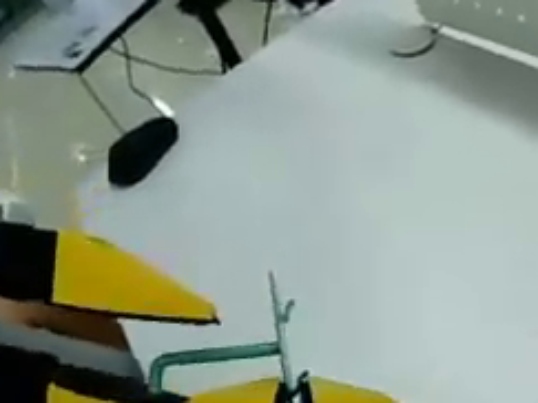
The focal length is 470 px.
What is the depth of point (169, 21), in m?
3.306
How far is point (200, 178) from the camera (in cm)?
45.5
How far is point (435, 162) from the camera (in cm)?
35.5
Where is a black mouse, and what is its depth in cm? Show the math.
Location: (140, 147)
Edge pixels: (109, 180), (172, 117)
Apparent size = √((172 - 109)² + (180 - 117)²) = 89 px
Real size ≈ 10.1 cm
Distance = focal length · real size / apparent size = 470 · 10.1 / 89 = 53.3 cm
